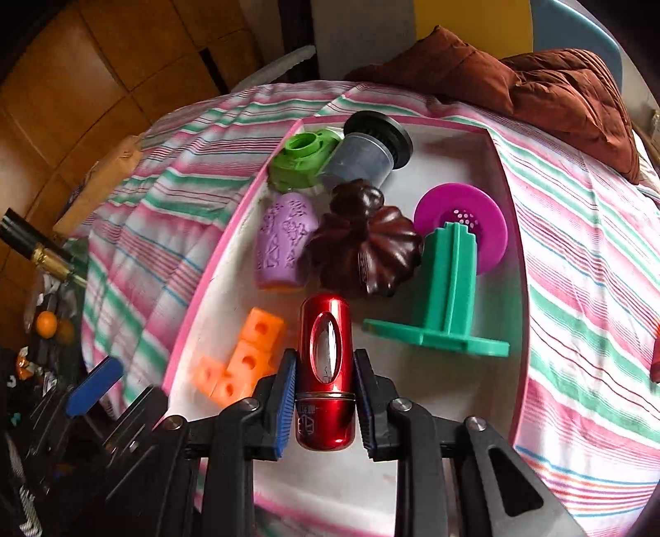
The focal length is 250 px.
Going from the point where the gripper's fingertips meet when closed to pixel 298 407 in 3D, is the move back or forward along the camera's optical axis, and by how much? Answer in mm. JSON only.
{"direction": "back", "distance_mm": 28}

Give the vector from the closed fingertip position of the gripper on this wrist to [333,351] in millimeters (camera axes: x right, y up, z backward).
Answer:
(2, 10, 25)

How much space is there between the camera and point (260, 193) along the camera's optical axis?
0.187 meters

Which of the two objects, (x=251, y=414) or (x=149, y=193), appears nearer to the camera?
(x=251, y=414)

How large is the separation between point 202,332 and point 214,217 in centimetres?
12.1

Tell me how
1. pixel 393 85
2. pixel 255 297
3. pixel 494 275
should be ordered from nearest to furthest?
pixel 494 275
pixel 255 297
pixel 393 85

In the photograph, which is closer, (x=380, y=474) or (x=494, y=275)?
(x=380, y=474)

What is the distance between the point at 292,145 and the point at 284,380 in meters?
0.173

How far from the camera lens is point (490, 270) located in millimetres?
136

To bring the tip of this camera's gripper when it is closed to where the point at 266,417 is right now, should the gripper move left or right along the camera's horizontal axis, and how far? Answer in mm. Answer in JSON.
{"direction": "left", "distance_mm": 20}

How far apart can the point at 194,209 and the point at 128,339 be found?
0.151 meters

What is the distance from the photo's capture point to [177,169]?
0.963 feet

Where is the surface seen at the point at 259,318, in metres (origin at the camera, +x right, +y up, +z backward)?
(-0.036, -0.016, -0.135)

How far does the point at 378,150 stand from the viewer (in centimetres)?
14.8

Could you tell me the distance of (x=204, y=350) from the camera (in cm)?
15.3

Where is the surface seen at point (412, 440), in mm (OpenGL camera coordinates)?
(25, -44, -61)

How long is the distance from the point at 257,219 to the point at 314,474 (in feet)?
0.590

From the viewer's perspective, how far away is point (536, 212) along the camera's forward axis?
0.151 m

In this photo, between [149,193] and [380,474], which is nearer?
[380,474]

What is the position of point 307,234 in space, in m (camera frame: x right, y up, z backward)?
(-0.010, 0.033, -0.151)

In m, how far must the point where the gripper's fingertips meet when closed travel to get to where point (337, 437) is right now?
0.045

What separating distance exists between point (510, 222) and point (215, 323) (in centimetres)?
20.5

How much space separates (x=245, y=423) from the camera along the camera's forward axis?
68 mm

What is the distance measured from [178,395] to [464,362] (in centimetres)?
17.2

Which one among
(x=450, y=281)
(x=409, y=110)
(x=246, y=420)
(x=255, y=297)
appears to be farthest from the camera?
(x=409, y=110)

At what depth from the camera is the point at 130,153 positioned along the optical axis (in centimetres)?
37.1

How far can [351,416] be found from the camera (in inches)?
3.91
